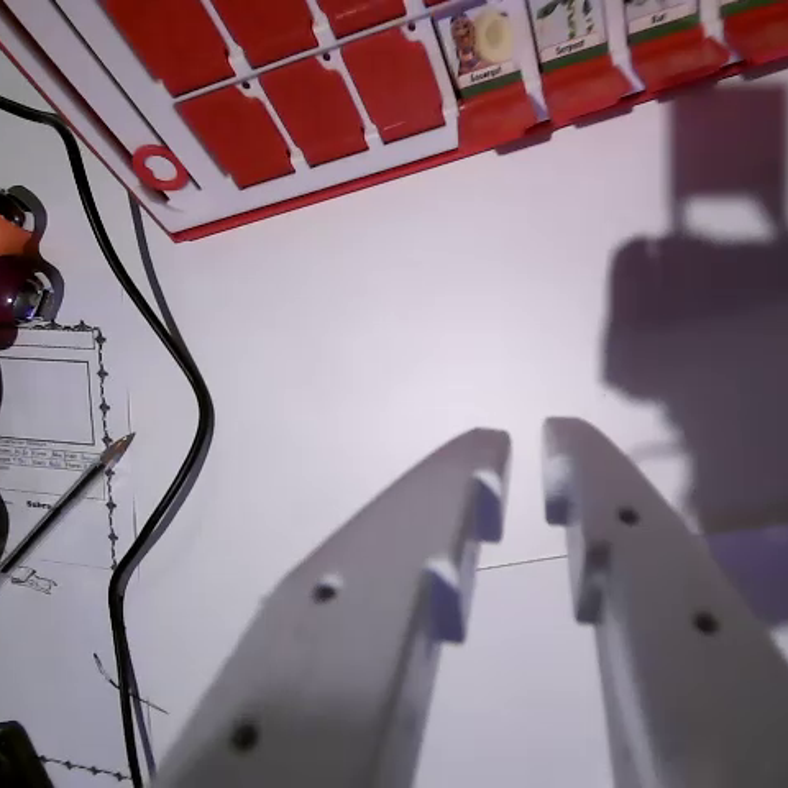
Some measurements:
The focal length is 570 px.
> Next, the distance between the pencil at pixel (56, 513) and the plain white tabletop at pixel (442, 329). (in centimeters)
~21.7 cm
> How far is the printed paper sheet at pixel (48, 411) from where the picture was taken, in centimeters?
~27.8 cm
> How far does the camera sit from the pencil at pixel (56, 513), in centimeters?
~28.3 cm
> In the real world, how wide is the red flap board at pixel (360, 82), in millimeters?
~27 mm
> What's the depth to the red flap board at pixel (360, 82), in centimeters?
~20.1 cm
